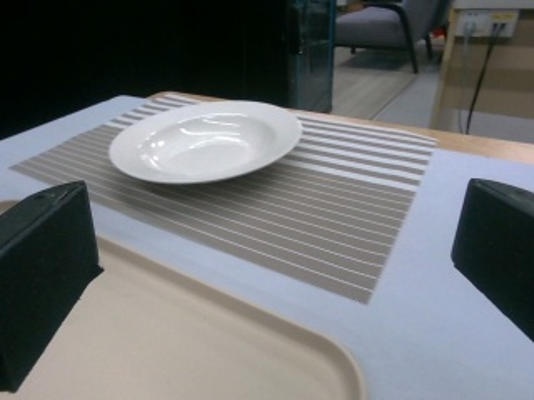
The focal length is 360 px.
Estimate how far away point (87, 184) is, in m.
0.404
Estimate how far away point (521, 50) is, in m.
1.191
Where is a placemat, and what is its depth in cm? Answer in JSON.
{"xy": [346, 225], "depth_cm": 30.8}
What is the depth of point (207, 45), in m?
1.339
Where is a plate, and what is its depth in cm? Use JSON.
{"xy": [204, 140], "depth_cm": 45.8}
